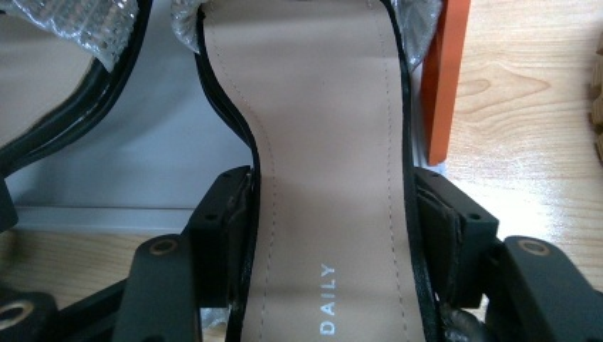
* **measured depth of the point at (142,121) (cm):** 16.5
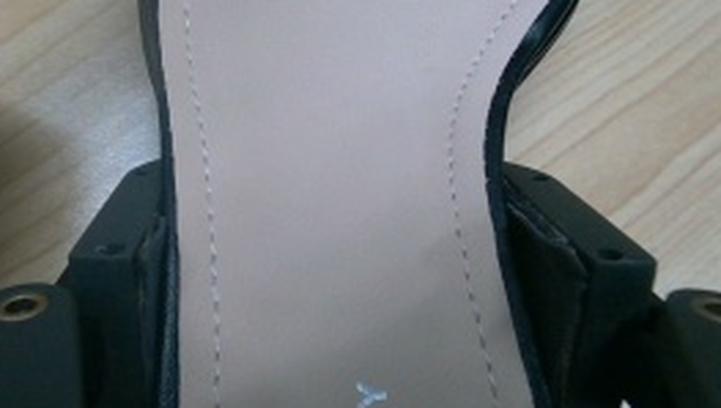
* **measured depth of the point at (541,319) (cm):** 8.5
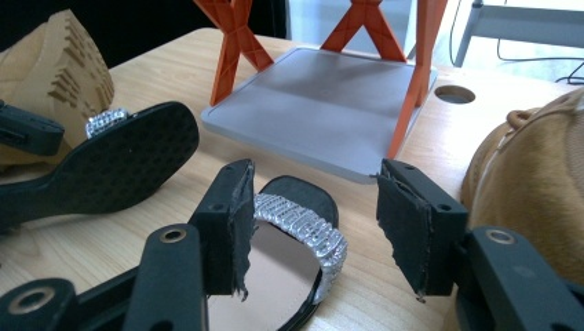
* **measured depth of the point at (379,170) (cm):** 28.3
